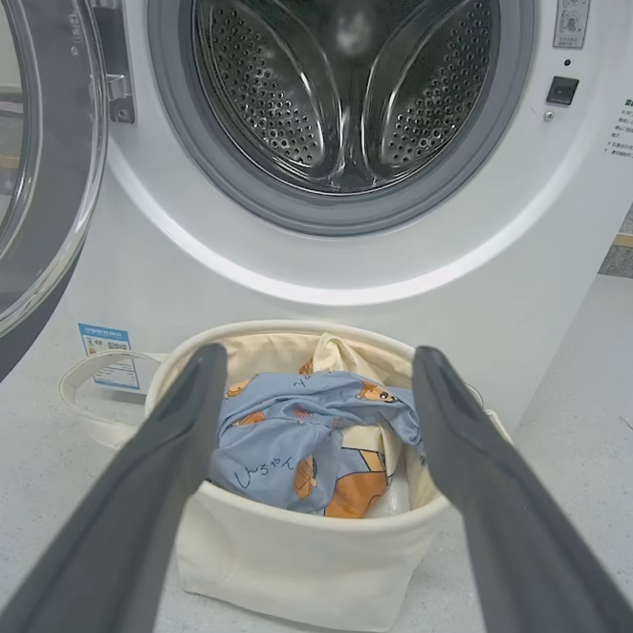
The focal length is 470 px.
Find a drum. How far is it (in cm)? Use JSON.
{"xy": [346, 80], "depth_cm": 77.4}
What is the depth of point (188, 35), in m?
0.43
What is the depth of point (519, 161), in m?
0.45
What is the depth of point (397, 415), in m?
0.49
